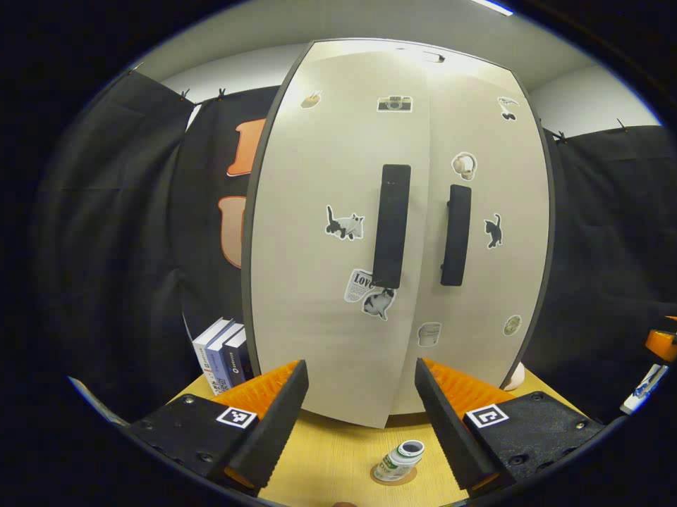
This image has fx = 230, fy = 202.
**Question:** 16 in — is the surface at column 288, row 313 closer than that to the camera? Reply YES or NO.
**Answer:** YES

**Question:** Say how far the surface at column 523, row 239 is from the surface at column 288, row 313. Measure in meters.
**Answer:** roughly 0.347 m

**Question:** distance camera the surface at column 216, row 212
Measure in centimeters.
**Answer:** roughly 83.2 cm

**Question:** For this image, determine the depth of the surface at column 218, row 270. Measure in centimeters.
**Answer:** roughly 86.9 cm

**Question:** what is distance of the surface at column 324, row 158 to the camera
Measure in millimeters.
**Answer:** roughly 259 mm

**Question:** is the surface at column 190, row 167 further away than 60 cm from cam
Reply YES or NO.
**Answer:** YES

